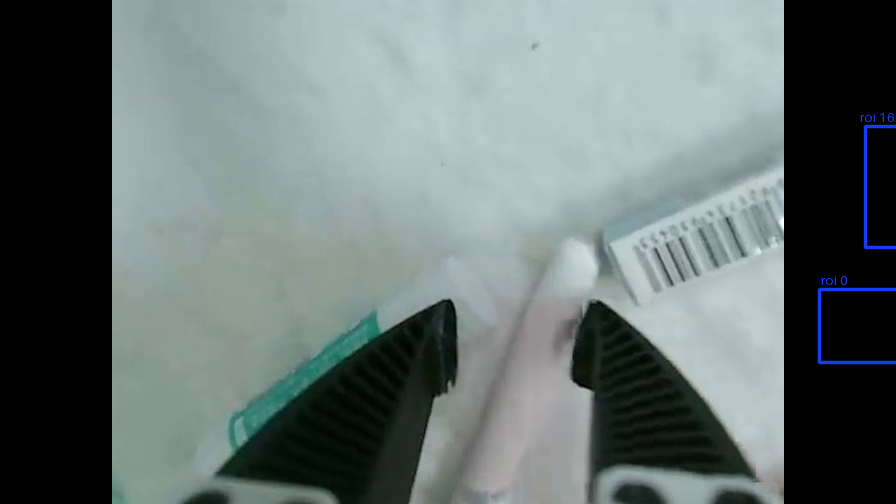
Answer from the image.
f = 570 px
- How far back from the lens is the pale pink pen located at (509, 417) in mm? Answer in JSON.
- {"answer_mm": 150}
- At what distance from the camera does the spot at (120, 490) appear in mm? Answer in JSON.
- {"answer_mm": 188}
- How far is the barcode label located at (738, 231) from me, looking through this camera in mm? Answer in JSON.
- {"answer_mm": 123}
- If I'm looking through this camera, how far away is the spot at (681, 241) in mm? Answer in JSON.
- {"answer_mm": 125}
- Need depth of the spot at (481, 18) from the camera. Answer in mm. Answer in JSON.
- {"answer_mm": 127}
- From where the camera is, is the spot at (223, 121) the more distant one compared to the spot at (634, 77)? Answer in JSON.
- {"answer": true}
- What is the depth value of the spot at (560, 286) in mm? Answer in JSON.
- {"answer_mm": 139}
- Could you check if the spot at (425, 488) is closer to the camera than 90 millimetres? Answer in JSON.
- {"answer": false}
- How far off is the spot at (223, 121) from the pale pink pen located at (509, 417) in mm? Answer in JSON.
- {"answer_mm": 105}
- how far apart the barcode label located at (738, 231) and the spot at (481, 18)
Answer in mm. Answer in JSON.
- {"answer_mm": 74}
